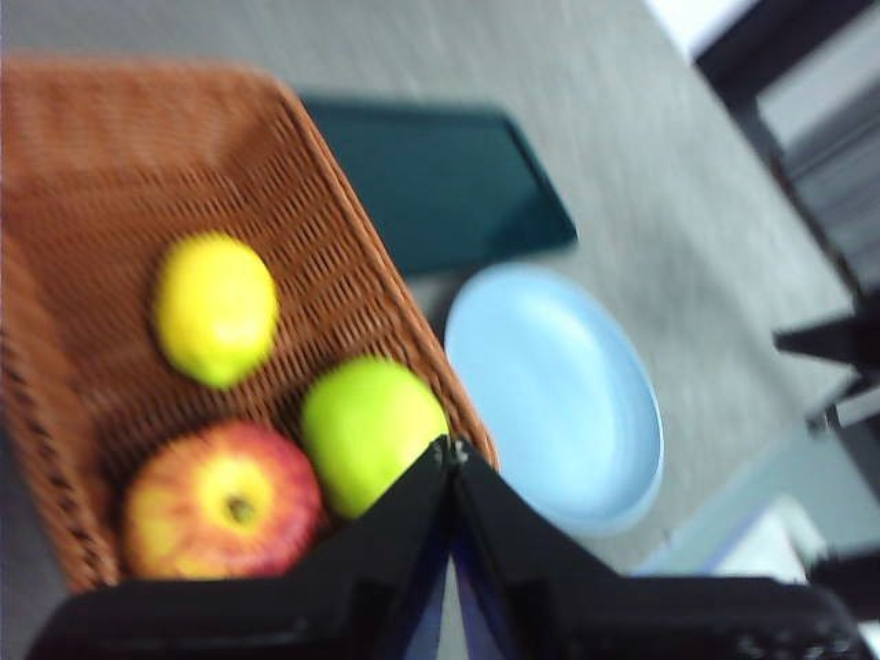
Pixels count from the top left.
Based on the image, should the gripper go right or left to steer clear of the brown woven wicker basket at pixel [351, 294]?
right
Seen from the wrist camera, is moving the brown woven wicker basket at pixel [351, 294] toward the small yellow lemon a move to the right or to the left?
left
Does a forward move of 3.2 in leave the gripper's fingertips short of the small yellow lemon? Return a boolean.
true
